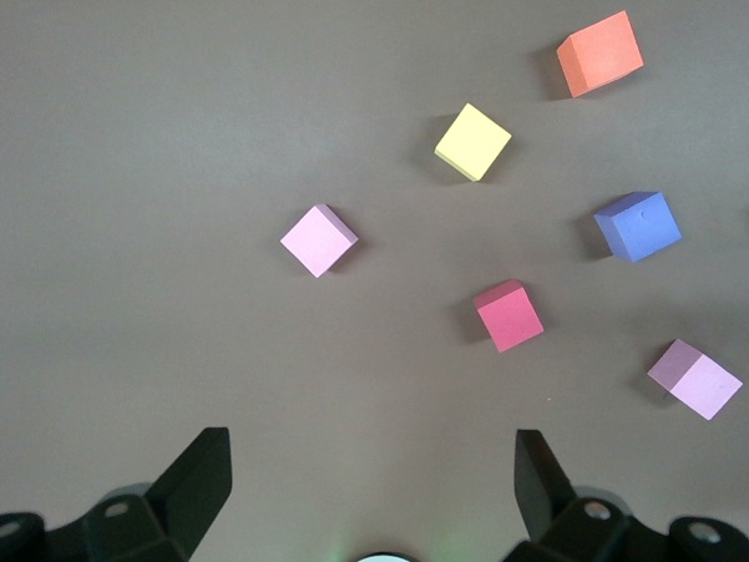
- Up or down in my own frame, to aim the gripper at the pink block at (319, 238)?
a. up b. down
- a.
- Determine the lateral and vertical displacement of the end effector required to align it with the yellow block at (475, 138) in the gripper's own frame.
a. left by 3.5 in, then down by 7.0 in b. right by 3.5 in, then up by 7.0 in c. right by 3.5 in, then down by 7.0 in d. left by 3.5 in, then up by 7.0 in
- b.
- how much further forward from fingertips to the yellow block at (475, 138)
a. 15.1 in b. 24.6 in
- a.
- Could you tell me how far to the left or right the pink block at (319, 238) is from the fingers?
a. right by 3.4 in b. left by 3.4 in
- b.
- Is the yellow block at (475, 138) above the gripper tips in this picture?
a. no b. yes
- b.
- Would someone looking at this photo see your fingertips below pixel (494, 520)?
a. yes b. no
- b.
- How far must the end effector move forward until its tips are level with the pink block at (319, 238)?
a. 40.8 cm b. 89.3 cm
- a.
